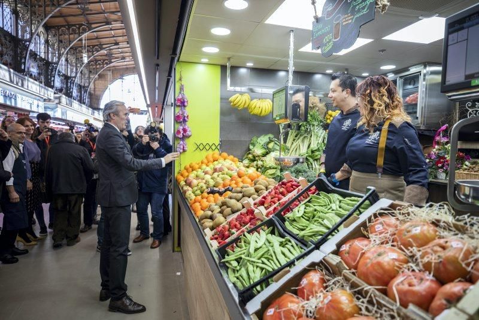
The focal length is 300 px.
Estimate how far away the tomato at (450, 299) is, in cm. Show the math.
Endpoints: (428, 312), (471, 283)
True span: about 12.2 cm
Apparent span = sqrt((471 - 428)^2 + (312 - 283)^2) = 52 px
Depth = focal length * true span / apparent span = 300 * 12.2 / 52 = 70.4 cm
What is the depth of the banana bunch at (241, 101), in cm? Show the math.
Endpoints: (229, 100), (250, 100)
True span: about 39.1 cm
Apparent span = 250 - 229 = 21 px
Depth = focal length * true span / apparent span = 300 * 39.1 / 21 = 558.6 cm
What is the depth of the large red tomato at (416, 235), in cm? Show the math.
Endpoints: (394, 236), (438, 234)
True span: about 14.1 cm
Apparent span = sqrt((438 - 394)^2 + (236 - 234)^2) = 44 px
Depth = focal length * true span / apparent span = 300 * 14.1 / 44 = 96.1 cm
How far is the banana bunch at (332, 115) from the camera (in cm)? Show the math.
Endpoints: (338, 110), (326, 123)
True span: about 32.3 cm
Apparent span = sqrt((338 - 326)^2 + (123 - 110)^2) = 18 px
Depth = focal length * true span / apparent span = 300 * 32.3 / 18 = 538.3 cm
